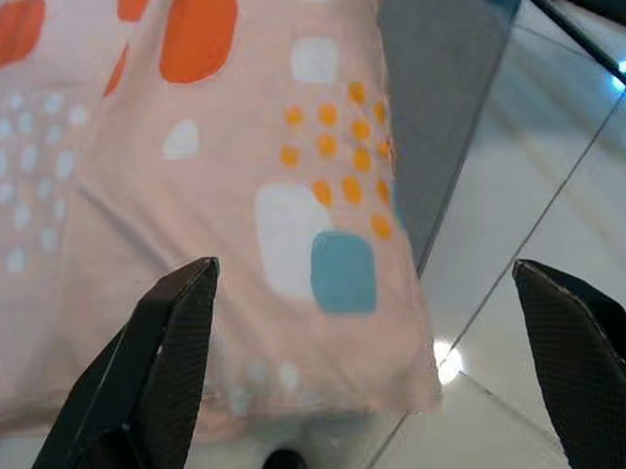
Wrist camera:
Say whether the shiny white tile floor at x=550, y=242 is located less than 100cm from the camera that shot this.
Yes.
